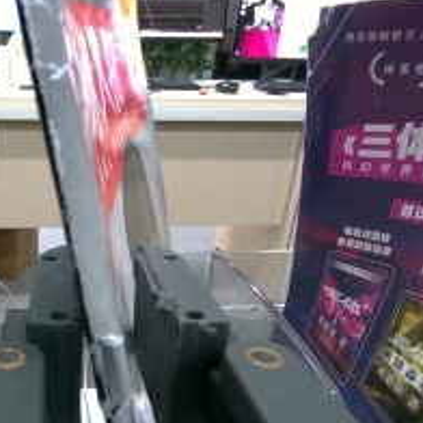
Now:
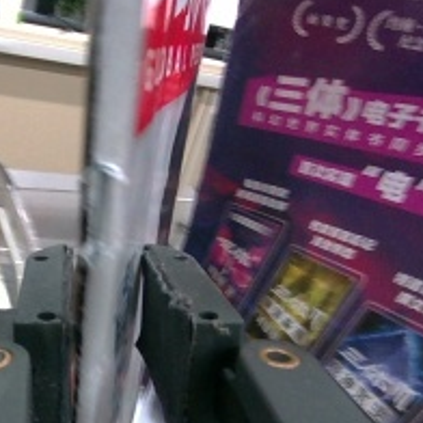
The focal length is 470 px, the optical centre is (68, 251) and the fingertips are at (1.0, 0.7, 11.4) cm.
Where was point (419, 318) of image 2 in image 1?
out of view
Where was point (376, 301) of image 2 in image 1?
out of view
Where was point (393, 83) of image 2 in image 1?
out of view
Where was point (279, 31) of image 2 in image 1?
[356, 83]
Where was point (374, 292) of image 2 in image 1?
out of view
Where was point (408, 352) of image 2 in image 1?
out of view
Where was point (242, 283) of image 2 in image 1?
[355, 333]
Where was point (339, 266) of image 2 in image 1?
out of view
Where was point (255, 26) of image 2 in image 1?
[330, 81]
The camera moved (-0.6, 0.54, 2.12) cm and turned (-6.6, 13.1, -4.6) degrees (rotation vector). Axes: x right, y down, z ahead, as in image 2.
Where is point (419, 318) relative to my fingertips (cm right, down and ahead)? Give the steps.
Same point in image 1: out of view, so can't triangulate
Depth by eye ≈ 17.4 cm
Right of the camera ≈ 13.2 cm
Down from the camera ≈ 2.5 cm
From the fingertips = (right, down, depth) - fingertips = (13.2, 2.5, 17.4) - (1.0, 0.7, 11.4) = (12.2, 1.8, 6.0) cm
Between the fingers? no
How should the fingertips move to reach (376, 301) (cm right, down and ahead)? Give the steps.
Same point in image 1: out of view, so can't triangulate
Depth by eye ≈ 19.0 cm
Right of the camera ≈ 12.6 cm
Down from the camera ≈ 2.0 cm
From the fingertips = (right, down, depth) - fingertips = (12.6, 2.0, 19.0) - (1.0, 0.7, 11.4) = (11.6, 1.3, 7.6) cm
Between the fingers? no
